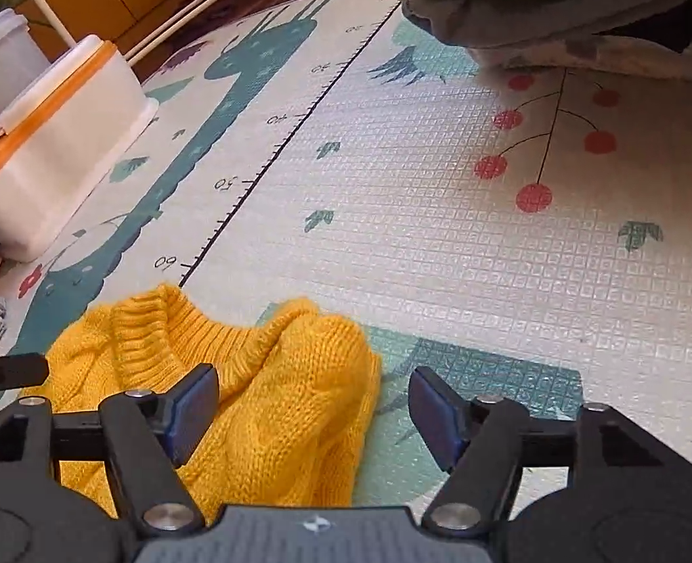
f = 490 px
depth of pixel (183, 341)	10.4 in.
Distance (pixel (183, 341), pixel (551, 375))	7.7 in.
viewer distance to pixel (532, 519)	2.2 in.
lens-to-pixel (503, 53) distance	14.1 in.
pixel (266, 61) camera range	26.4 in.
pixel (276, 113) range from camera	20.6 in.
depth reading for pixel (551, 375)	8.2 in.
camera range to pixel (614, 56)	11.4 in.
